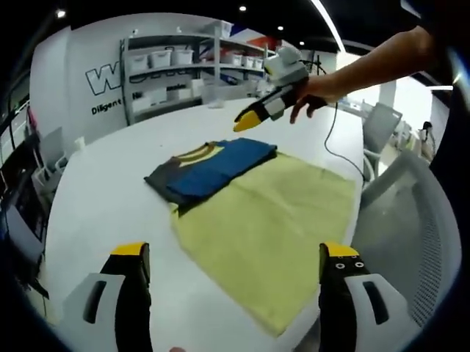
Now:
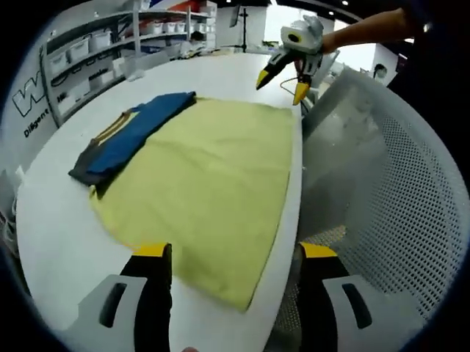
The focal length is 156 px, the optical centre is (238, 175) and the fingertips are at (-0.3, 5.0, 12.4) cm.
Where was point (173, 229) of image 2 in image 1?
[245, 264]
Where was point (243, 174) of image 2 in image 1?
[307, 235]
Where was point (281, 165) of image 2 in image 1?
[337, 233]
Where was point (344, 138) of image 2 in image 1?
[390, 218]
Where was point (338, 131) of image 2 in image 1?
[388, 209]
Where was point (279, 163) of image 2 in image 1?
[336, 231]
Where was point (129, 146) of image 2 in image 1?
[215, 181]
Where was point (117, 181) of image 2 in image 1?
[199, 208]
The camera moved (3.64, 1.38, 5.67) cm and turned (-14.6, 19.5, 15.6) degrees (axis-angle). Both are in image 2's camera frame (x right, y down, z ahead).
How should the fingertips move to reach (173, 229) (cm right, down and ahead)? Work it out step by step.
Match in image 1: (245, 264)
Lens distortion: too large to triangulate
Depth ~ 14.6 cm
Right of the camera ~ -6.7 cm
Down from the camera ~ 5.6 cm
Offset = (right, down, depth) - fingertips = (-6.7, 5.6, 14.6) - (-0.3, 5.0, 12.4) = (-6.4, 0.6, 2.2) cm
Between the fingers? no
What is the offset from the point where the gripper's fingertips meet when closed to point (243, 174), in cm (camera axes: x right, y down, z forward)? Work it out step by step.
Match in image 1: (307, 235)
Lens distortion: too large to triangulate
Depth ~ 19.9 cm
Right of the camera = (x - centre x) * depth / focal length = (243 - 238) * 19.9 / 156 = 0.6 cm
Down from the camera = (y - centre y) * depth / focal length = (174 - 175) * 19.9 / 156 = -0.1 cm
Offset = (right, down, depth) - fingertips = (0.6, -0.1, 19.9) - (-0.3, 5.0, 12.4) = (0.9, -5.1, 7.5) cm
Between the fingers? no
